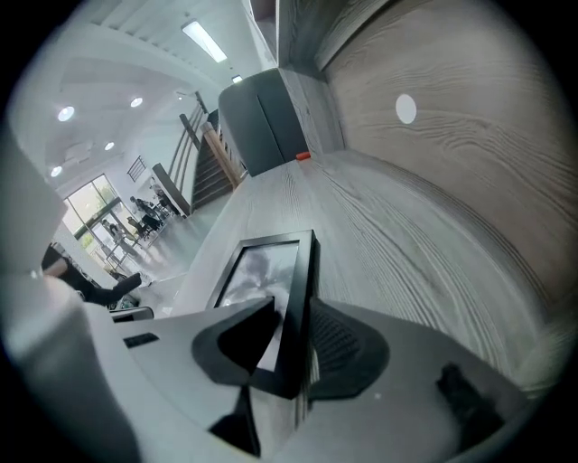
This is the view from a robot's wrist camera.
What is the depth value of the spot at (280,158)?
(A) 61 centimeters
(B) 102 centimeters
(A)
How much farther from the viewer is the spot at (330,157) than the spot at (311,233)?
(A) 24 centimeters
(B) 37 centimeters
(A)
Need depth of the spot at (236,171) from the camera.
(A) 698 centimeters
(B) 236 centimeters
(C) 1202 centimeters
(D) 406 centimeters
(B)
distance from camera to the spot at (283,253)?
(A) 15 centimeters
(B) 53 centimeters
(C) 8 centimeters
(D) 28 centimeters
(A)
